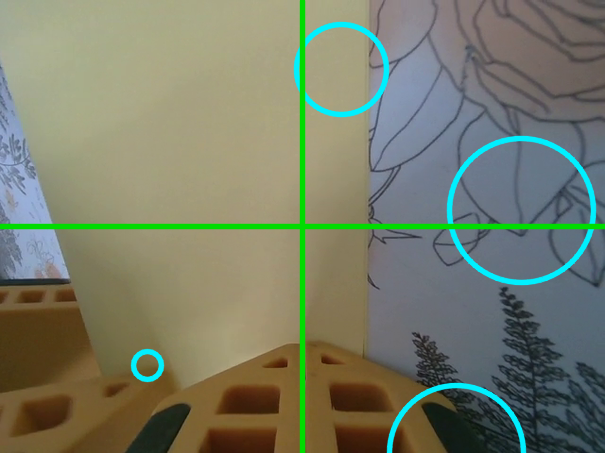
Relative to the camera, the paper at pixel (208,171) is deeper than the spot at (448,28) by 36 millimetres.
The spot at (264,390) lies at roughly 72 millimetres from the camera.
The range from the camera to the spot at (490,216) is 55 millimetres.
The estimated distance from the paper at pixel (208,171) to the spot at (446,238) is 55 millimetres.
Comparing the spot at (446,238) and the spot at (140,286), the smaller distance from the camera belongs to the spot at (446,238).
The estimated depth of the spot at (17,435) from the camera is 76 millimetres.
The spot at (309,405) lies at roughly 63 millimetres from the camera.
